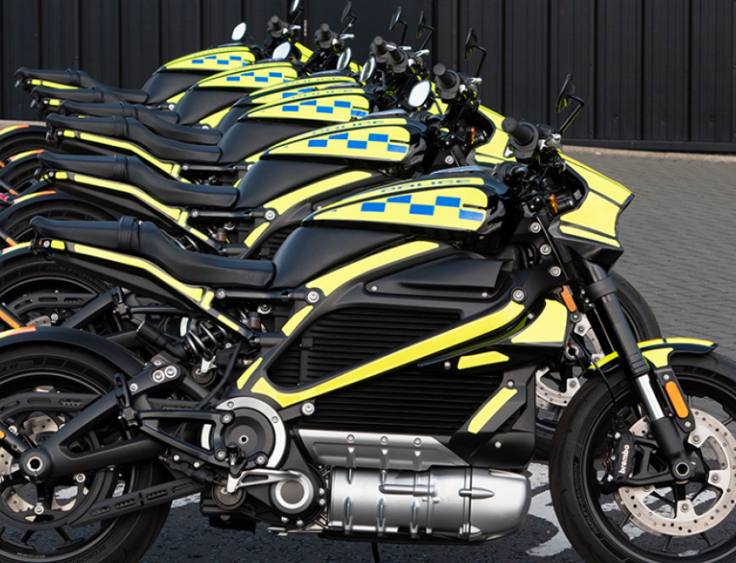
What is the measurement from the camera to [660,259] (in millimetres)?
9813

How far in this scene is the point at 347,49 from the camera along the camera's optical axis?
7.83 metres

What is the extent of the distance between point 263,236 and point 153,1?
11607 mm

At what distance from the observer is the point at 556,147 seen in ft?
13.5

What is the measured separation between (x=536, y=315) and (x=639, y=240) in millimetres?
6726

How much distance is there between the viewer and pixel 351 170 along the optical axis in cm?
595

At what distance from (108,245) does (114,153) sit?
9.06ft

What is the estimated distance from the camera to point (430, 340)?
4062 millimetres

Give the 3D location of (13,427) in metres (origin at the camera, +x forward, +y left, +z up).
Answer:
(4.03, 1.01, -0.42)

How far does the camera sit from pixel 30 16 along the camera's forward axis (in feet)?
55.9

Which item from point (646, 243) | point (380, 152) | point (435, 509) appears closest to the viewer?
point (435, 509)

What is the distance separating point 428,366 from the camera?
407cm

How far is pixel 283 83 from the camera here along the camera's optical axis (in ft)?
25.4

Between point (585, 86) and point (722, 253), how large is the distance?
5.50 metres

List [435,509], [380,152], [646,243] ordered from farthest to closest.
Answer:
[646,243] > [380,152] > [435,509]

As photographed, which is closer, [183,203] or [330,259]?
[330,259]

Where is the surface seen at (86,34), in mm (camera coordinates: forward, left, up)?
(16952, 3368, 2962)

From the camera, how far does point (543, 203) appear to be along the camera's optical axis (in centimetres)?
411

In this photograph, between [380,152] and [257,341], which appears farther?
[380,152]

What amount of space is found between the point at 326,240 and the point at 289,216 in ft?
5.35

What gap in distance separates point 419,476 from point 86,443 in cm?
97

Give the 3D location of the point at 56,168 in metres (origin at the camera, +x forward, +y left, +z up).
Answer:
(6.20, 1.36, 0.50)

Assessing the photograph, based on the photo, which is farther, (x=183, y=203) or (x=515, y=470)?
(x=183, y=203)
